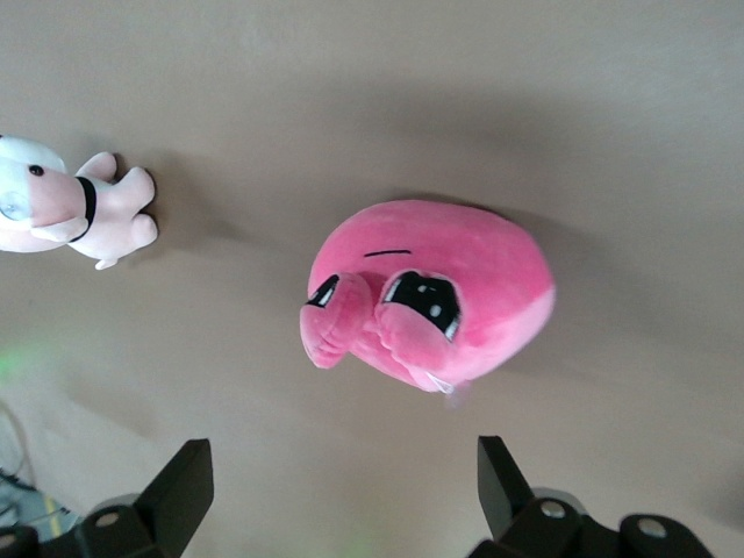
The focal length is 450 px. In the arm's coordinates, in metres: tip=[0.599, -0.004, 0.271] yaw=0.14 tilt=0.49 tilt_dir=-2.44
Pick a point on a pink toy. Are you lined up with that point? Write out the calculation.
Pink toy: at (437, 291)
Spot straight below the gripper: (421, 336)
Gap right in the image: about 0.002 m
Gap up in the image: about 0.018 m
Image right, in the arm's axes = (cos(yaw), sin(yaw)) = (cos(0.14), sin(0.14)) = (0.990, 0.140)
Image up, in the arm's axes = (-sin(yaw), cos(yaw)) = (-0.140, 0.990)
Move = gap right * image right + gap up * image up = 0.002 * (0.990, 0.140) + 0.018 * (-0.140, 0.990) = (-0.001, 0.018) m
New position = tip + move = (0.599, -0.004) + (-0.001, 0.018) = (0.598, 0.014) m
Length of the move = sqrt((-0.001)^2 + 0.018^2) = 0.018 m
Lined up (within 0.02 m)? 0.018 < 0.02, so yes
